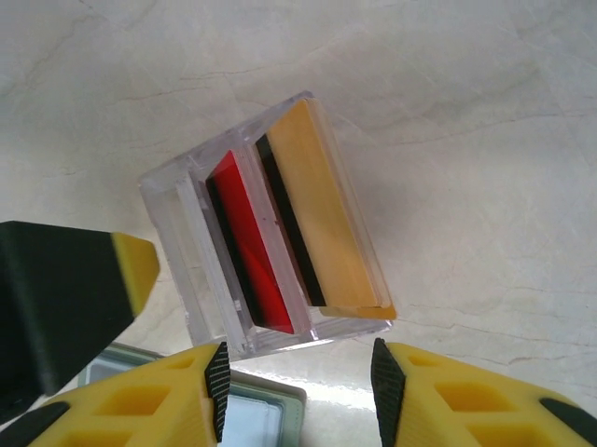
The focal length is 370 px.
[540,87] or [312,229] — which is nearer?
[312,229]

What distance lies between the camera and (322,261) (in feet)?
0.494

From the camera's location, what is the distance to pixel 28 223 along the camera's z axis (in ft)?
0.393

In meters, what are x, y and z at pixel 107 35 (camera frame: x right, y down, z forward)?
(-0.122, -0.124, 0.237)

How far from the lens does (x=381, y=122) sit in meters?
0.203

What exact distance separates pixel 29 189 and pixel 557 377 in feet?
1.147

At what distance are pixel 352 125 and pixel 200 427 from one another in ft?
0.570

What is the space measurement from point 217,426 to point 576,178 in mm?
201

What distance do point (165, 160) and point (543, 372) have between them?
24.8 centimetres

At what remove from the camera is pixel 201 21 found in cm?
22.2

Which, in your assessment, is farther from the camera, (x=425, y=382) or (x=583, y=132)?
(x=583, y=132)

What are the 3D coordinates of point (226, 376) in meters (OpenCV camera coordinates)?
(-0.017, 0.038, 0.092)

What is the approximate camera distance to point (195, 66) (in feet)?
0.738

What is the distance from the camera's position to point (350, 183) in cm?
20.4

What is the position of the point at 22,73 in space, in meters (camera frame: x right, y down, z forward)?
(-0.189, -0.106, 0.253)

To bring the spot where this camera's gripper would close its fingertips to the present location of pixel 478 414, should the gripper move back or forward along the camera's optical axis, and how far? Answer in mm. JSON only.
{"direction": "back", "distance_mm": 34}

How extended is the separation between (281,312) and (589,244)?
6.28 inches

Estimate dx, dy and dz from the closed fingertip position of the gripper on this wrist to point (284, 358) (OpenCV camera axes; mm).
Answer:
(-8, 46, 131)

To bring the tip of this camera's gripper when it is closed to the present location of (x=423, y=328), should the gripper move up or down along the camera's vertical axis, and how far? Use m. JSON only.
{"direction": "down", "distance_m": 0.023}

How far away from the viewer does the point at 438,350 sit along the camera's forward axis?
0.203m

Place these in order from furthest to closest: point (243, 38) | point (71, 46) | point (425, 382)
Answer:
point (71, 46), point (243, 38), point (425, 382)

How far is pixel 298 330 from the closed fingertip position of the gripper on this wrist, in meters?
0.064

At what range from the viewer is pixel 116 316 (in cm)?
14.0

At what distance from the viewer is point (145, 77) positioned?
233mm

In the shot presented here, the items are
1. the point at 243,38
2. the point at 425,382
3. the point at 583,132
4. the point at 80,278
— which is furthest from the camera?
the point at 243,38

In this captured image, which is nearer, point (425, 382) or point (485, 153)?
point (425, 382)

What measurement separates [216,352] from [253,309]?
0.293 feet
